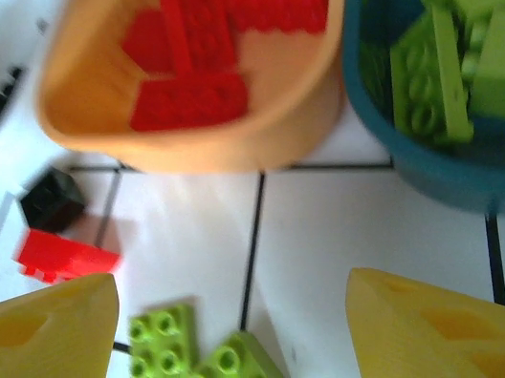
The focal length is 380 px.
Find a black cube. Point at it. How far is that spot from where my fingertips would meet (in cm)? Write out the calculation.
Where the fingertips would meet: at (229, 292), depth ≈ 9.3 cm
Black cube: at (52, 196), depth ≈ 23.0 cm
Forward = object depth − fingertip depth = 23.0 − 9.3 = 13.7 cm
Right of the fingertips ≈ -10.6 cm
Down from the fingertips ≈ -0.8 cm
Straight-line distance = √(forward² + right² + down²) = √(13.7² + (-10.6)² + (-0.8)²) = 17.3 cm
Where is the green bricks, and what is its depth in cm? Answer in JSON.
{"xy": [193, 352], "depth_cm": 17.1}
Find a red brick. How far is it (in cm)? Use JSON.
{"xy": [67, 255], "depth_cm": 19.3}
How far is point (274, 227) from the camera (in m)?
0.186
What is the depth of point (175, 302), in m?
0.191
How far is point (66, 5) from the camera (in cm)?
23.9
